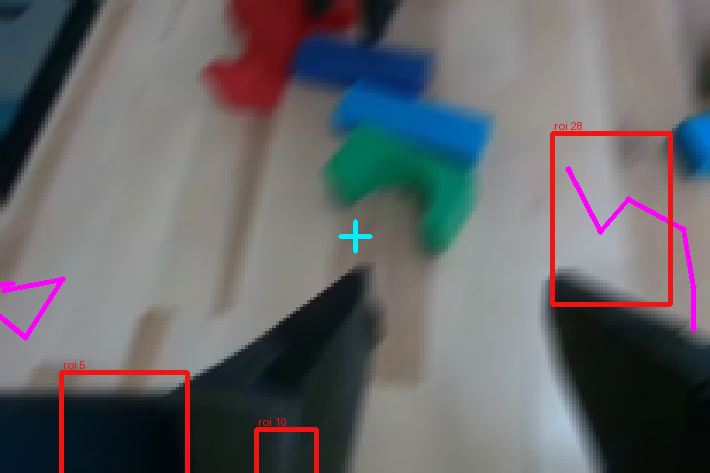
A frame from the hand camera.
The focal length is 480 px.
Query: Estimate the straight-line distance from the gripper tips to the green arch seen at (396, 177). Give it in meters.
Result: Around 0.125 metres, I'd say.
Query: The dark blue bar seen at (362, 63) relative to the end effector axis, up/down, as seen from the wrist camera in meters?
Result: It's 0.037 metres up.
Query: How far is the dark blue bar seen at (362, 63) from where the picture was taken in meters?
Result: 0.261 metres from the camera.
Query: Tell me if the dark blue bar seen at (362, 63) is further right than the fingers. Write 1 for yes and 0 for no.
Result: 0
